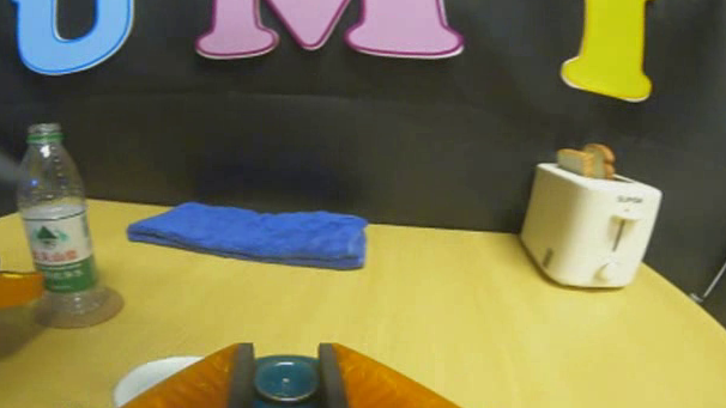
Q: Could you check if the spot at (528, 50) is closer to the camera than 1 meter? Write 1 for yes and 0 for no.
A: 1
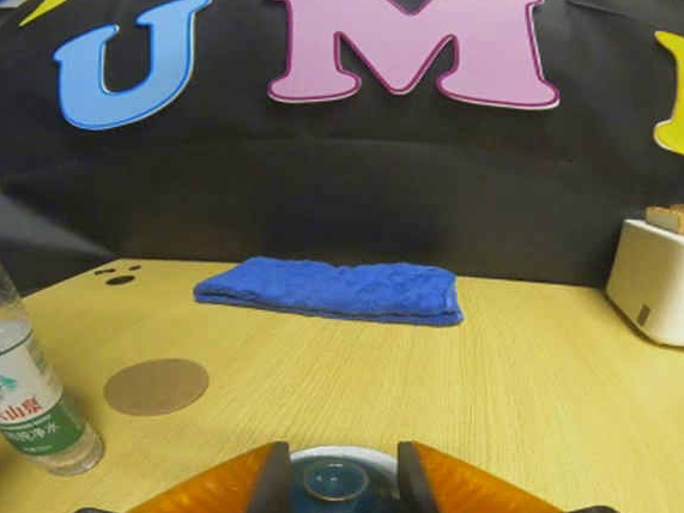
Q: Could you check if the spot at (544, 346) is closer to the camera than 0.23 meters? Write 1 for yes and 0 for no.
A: 0
